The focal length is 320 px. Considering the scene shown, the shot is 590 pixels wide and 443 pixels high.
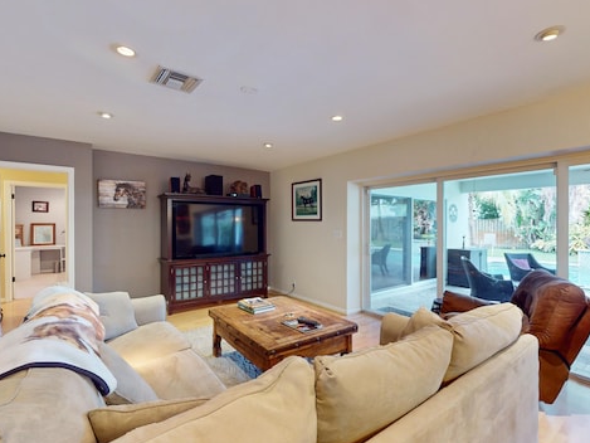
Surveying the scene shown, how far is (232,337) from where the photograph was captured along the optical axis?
2.60 metres

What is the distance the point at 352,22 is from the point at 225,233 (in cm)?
395

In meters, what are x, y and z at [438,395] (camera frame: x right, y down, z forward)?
(0.52, 0.64, 1.16)

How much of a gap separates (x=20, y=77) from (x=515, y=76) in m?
3.36

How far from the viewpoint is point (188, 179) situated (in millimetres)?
4779

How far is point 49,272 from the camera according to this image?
24.6 ft

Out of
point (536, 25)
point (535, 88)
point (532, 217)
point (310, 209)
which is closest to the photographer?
point (536, 25)

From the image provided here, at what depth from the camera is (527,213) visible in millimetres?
2926

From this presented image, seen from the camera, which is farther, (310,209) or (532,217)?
(310,209)

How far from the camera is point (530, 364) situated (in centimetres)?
157

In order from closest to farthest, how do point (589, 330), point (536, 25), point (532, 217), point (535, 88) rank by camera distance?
point (536, 25), point (589, 330), point (535, 88), point (532, 217)

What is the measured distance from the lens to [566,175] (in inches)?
104

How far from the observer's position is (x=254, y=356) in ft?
7.52

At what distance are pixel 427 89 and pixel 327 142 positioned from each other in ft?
5.53

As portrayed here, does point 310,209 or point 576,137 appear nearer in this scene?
point 576,137

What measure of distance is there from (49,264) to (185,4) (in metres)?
8.28

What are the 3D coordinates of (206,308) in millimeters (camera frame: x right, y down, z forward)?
(-1297, 1290, 4715)

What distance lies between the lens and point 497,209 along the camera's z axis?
3.13 meters

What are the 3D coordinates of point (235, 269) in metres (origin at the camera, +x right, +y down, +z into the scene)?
(-0.94, 0.77, 5.08)

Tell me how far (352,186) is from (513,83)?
234 centimetres

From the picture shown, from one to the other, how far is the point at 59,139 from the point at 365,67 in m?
3.60

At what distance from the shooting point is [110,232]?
14.6ft

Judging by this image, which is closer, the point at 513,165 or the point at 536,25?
the point at 536,25
